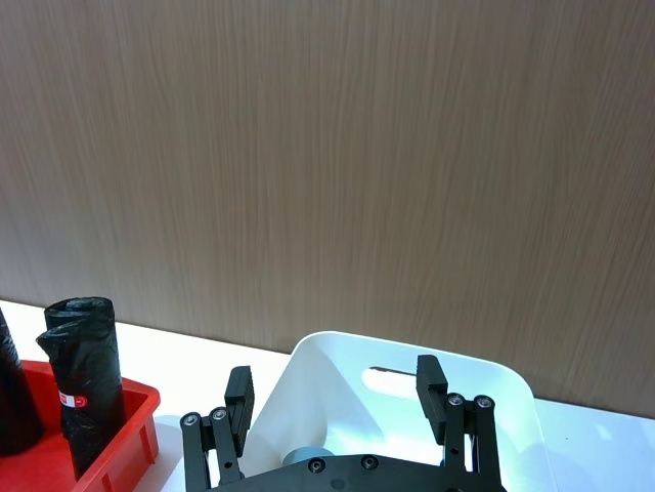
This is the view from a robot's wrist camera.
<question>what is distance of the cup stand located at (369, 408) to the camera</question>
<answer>No cup stand in view, so I can't say.</answer>
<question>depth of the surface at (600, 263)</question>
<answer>Around 38 cm.</answer>
